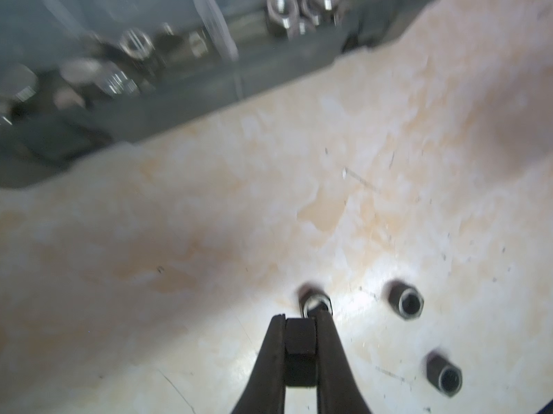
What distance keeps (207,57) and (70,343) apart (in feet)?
0.635

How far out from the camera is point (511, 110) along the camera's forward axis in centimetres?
19.2

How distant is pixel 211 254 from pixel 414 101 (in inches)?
7.82

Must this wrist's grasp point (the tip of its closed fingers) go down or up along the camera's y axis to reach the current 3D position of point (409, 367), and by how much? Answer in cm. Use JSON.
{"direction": "down", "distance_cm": 6.7}

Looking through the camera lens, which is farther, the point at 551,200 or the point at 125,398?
the point at 551,200

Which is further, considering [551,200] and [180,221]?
[551,200]

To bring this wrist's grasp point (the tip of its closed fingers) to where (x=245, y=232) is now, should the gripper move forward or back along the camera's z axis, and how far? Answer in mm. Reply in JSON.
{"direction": "forward", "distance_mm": 72}

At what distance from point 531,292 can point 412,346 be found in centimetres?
12.1

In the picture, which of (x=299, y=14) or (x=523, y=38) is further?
(x=523, y=38)

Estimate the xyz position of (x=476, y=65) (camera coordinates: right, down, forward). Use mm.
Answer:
(184, -122, 192)

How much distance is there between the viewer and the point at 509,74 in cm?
19.4

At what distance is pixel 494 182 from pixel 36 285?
34.4 centimetres

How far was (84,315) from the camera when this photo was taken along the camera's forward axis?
0.514 feet

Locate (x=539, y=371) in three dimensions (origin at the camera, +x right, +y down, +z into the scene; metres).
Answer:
(0.222, 0.130, 0.181)

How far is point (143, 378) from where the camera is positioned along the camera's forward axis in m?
0.158

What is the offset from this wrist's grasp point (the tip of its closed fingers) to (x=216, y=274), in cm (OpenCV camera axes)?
(-4.8, -0.5, 6.9)

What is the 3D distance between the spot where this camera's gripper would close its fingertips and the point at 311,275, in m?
0.076

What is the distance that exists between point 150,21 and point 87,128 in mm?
80

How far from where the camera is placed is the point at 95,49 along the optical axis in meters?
0.150

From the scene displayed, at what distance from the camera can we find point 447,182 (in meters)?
0.183

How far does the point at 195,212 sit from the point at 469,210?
0.220m

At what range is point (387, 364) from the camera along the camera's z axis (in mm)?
171

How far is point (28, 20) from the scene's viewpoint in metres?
0.128

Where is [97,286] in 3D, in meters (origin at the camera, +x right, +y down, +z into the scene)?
(-0.112, 0.046, 0.158)

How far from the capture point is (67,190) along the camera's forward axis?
0.160m
